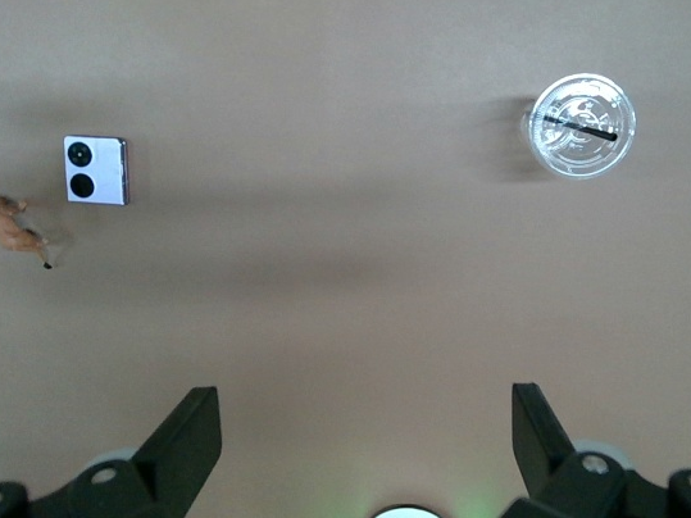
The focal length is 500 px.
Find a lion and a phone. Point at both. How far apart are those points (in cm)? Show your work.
Lion: pixel (12, 223), depth ≈ 63.9 cm
Phone: pixel (95, 169), depth ≈ 62.1 cm
Offset across the image ≈ 13.9 cm
Depth offset = 63.9 - 62.1 = 1.8 cm
Distance = √(offset across the image² + depth offset²) = √(13.9² + 1.8²) = 14.0 cm
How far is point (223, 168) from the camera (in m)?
0.63
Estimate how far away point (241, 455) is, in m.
0.71
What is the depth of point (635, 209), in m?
0.61
